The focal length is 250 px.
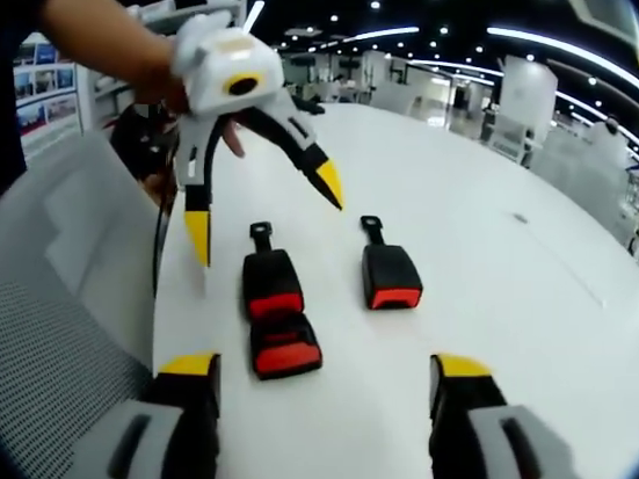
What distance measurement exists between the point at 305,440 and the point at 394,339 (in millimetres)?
112

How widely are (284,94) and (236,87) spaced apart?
64mm

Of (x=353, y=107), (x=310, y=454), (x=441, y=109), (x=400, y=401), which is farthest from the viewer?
(x=441, y=109)

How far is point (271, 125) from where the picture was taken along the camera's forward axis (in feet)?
0.667

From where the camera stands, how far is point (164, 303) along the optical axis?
210 mm

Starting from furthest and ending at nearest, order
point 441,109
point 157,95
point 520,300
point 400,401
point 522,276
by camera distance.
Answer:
point 441,109, point 522,276, point 520,300, point 157,95, point 400,401

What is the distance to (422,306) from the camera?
219 mm

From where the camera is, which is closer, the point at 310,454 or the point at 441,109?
the point at 310,454

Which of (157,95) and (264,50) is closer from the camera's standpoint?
(264,50)

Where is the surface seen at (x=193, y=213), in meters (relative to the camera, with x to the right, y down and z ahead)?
(-0.106, -0.022, 0.185)

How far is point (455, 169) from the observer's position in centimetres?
55.4

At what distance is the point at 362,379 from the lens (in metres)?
0.163

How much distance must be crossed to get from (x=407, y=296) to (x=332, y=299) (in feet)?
0.232

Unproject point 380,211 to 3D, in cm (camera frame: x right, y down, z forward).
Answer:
(9.2, -4.2, 35.8)

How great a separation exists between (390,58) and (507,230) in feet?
21.237

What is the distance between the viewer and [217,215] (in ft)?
1.127

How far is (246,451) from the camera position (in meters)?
0.113

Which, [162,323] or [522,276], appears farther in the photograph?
[522,276]

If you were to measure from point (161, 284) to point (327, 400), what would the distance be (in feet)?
0.689

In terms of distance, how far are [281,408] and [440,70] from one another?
267.65 inches

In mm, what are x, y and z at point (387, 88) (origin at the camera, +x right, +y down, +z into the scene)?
(511, -1125, 1523)

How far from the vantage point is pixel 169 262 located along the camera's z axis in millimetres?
258

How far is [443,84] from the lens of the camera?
4548 mm
